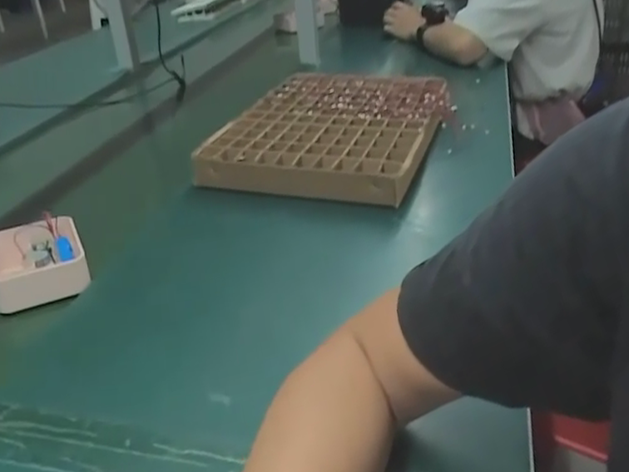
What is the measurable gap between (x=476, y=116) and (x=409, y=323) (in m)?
0.679

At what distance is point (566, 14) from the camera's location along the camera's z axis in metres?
1.364

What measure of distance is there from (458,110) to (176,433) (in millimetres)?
707

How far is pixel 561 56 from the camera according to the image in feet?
4.585

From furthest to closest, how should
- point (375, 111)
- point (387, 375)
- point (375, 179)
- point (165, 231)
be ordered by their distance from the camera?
point (375, 111)
point (375, 179)
point (165, 231)
point (387, 375)

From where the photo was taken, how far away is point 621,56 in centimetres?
254.3

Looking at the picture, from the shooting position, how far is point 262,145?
35.04 inches

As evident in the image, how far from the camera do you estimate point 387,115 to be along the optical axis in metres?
0.977

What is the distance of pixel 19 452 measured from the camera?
482 millimetres

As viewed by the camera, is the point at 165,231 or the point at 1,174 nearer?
the point at 165,231

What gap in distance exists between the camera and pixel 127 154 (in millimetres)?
1103

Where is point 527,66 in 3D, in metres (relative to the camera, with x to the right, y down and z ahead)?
(0.447, -0.358, 1.370)

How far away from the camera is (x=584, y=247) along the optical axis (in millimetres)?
304

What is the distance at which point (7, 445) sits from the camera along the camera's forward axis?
0.489m

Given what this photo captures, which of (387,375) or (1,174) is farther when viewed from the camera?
(1,174)

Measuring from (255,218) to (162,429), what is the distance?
1.107 feet

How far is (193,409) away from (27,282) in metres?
0.255

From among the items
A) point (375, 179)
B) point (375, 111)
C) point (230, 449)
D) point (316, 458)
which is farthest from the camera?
point (375, 111)

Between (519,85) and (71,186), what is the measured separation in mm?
927

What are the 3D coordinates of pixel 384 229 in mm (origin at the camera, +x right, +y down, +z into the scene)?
(86, -8, 795)

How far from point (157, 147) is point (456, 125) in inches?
21.05

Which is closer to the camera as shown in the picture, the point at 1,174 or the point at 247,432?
the point at 247,432

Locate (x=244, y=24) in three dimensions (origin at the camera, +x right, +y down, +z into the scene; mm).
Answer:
(-233, -701, 2155)
